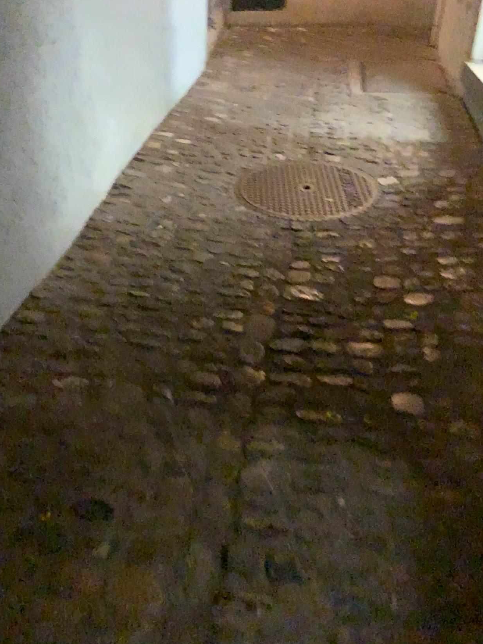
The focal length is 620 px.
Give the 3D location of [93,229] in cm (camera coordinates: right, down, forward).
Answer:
(-63, -40, 262)

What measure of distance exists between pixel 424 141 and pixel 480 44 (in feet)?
3.00

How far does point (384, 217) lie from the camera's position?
9.24ft

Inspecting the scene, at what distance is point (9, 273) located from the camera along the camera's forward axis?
6.64ft

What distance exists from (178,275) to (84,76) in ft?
3.19

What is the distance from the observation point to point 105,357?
192 cm

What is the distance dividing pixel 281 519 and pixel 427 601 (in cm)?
36

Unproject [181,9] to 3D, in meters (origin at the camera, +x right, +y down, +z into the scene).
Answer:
(-0.39, -2.04, 3.99)

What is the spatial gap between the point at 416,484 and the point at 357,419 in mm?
254

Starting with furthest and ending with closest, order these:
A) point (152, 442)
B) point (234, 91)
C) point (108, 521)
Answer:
point (234, 91) > point (152, 442) > point (108, 521)

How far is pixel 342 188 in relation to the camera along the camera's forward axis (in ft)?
10.2

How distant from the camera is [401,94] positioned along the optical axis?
4.45m

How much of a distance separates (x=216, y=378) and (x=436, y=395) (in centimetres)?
64

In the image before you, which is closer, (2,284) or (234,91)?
(2,284)

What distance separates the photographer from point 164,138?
354cm

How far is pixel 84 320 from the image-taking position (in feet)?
6.80

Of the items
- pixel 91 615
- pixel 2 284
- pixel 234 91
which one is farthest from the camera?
pixel 234 91

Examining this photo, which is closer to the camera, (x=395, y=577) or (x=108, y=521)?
(x=395, y=577)

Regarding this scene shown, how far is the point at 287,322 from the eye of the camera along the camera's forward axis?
2128mm

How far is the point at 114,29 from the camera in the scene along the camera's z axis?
287 centimetres

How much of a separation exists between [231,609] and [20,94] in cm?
168

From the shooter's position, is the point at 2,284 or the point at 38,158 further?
the point at 38,158

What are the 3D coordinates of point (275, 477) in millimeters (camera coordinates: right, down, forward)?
(85, 392, 1570)
